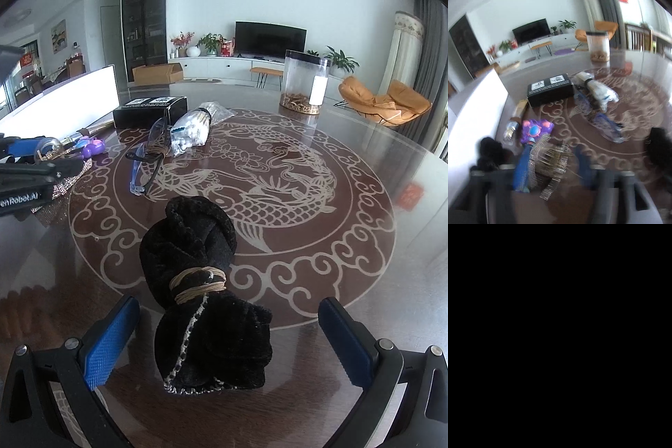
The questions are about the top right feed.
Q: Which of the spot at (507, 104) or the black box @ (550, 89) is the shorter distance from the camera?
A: black box @ (550, 89)
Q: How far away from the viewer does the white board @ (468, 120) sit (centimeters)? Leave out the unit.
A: 13.7
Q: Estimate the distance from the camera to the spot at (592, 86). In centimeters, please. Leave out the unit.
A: 19.9
